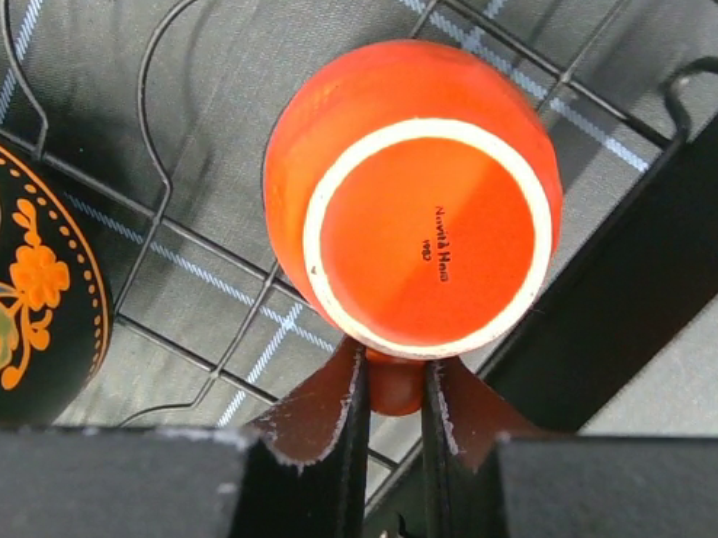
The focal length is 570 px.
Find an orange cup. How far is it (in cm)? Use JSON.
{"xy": [413, 197], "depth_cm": 8.4}
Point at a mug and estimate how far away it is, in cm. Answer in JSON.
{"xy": [25, 314], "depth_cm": 12.9}
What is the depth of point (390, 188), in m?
0.083
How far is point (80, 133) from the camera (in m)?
0.173
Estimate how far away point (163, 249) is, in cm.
18.8
